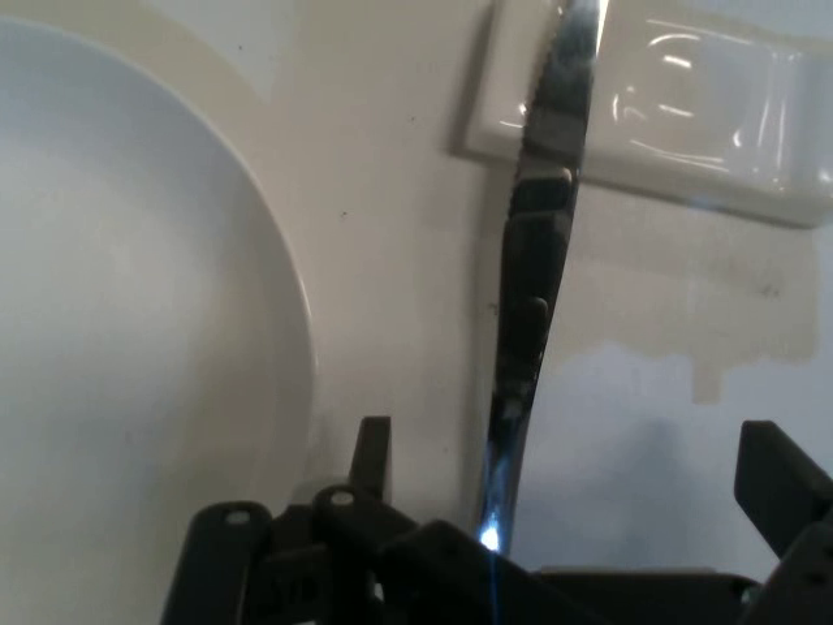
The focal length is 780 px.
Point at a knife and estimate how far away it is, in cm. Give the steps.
Position in the image: (542, 207)
Opposite edges: (501, 267), (560, 278)
Span in the image = √((560 − 501)² + (278 − 267)²) = 60 px
Real span ≈ 1.6 cm
Depth = focal length × real span / span in the image = 780 × 1.6 / 60 = 20.8 cm
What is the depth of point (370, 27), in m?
0.224
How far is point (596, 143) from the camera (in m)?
0.211
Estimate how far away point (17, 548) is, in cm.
21.4
